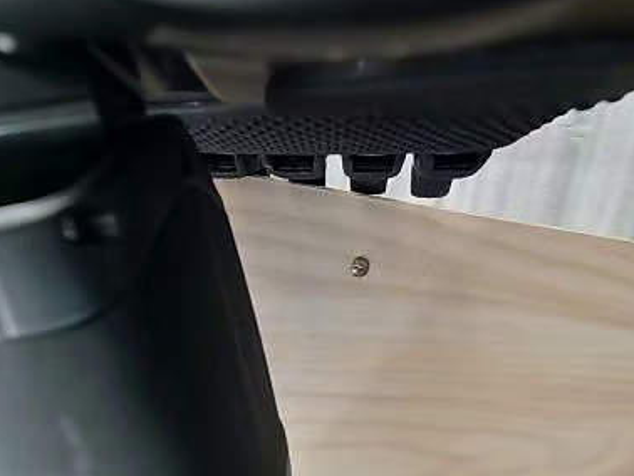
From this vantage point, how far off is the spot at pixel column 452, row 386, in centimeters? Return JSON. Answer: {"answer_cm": 25.8}
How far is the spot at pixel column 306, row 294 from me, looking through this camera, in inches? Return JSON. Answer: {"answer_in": 8.8}
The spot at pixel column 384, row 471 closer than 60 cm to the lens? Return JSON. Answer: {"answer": true}
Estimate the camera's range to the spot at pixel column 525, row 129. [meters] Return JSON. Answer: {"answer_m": 0.076}
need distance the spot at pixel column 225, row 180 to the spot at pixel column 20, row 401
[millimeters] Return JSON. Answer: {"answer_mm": 166}
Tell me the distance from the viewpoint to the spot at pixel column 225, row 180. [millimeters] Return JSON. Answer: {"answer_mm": 209}
